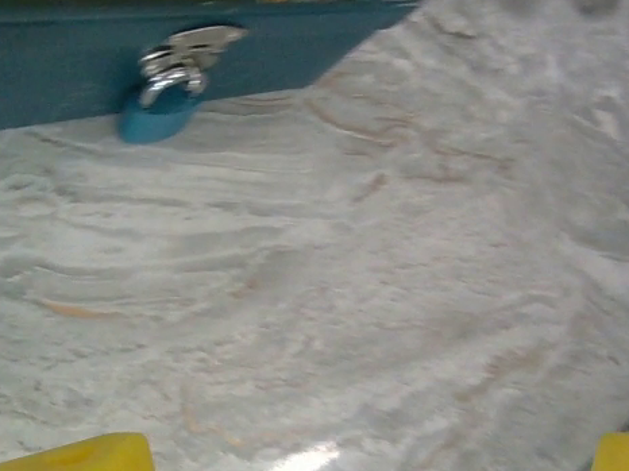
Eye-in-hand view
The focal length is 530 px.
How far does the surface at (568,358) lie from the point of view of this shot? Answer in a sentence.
It's about 314 millimetres away.

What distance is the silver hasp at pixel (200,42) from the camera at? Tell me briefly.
Approximately 148 millimetres.

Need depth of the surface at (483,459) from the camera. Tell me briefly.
Maybe 263 millimetres.

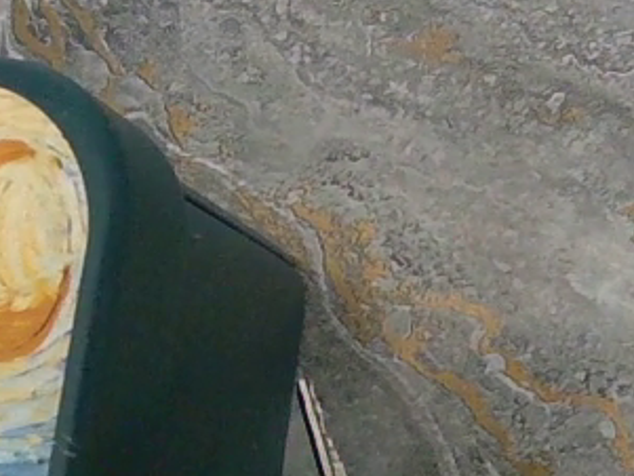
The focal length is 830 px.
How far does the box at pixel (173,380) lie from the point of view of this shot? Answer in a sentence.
It's about 84 millimetres away.

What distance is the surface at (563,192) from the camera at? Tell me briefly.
Approximately 136 millimetres.

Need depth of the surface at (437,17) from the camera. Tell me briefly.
Maybe 147 millimetres.

